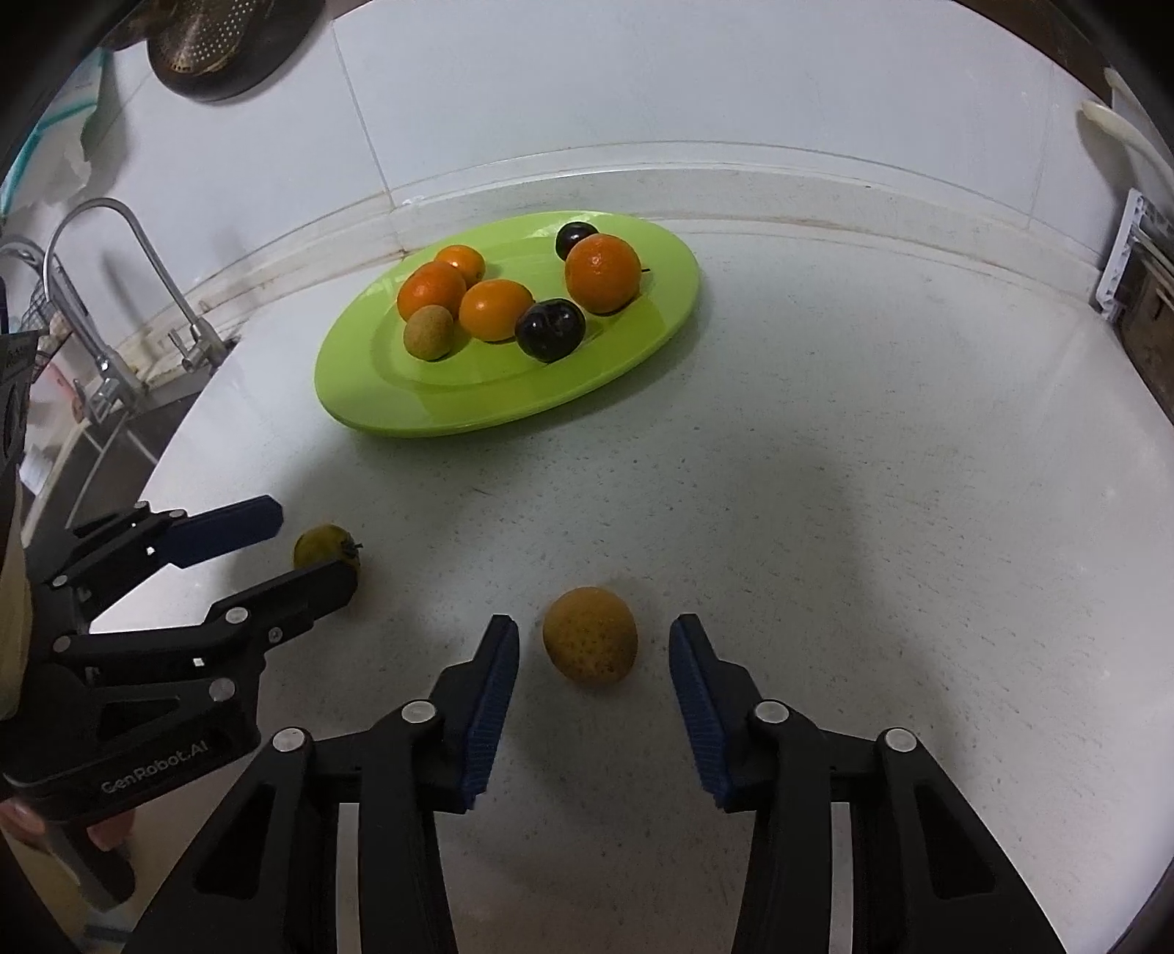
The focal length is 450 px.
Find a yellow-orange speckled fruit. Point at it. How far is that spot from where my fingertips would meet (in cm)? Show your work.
Where the fingertips would meet: pixel (597, 629), depth ≈ 12.9 cm
Yellow-orange speckled fruit: pixel (591, 635), depth ≈ 11.3 cm
Ahead = object depth − fingertip depth = 11.3 − 12.9 = -1.6 cm
Right of the fingertips ≈ -0.2 cm
Down from the fingertips ≈ -0.3 cm
Distance = √(ahead² + right² + down²) = √((-1.6)² + (-0.2)² + (-0.3)²) = 1.6 cm
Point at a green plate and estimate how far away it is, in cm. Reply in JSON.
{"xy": [352, 396], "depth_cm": 19.5}
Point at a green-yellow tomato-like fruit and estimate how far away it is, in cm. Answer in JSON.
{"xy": [322, 547], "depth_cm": 14.0}
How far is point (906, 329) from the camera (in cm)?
19.8
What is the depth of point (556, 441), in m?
0.181
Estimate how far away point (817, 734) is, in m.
0.066
